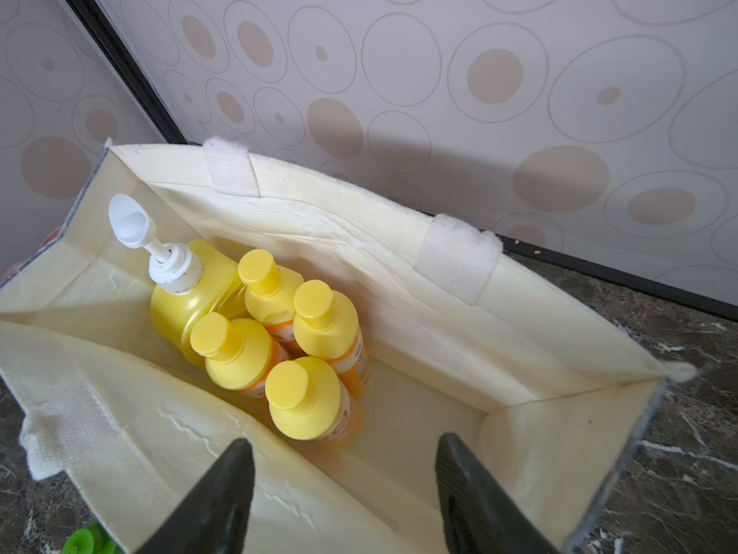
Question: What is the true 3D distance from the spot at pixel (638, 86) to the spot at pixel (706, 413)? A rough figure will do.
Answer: around 35 centimeters

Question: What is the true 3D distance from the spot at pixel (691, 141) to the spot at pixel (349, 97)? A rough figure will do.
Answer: around 39 centimeters

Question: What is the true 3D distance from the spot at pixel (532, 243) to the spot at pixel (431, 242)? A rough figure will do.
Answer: around 42 centimeters

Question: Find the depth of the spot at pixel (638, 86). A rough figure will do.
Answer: around 32 centimeters

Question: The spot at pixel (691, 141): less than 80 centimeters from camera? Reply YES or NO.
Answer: YES

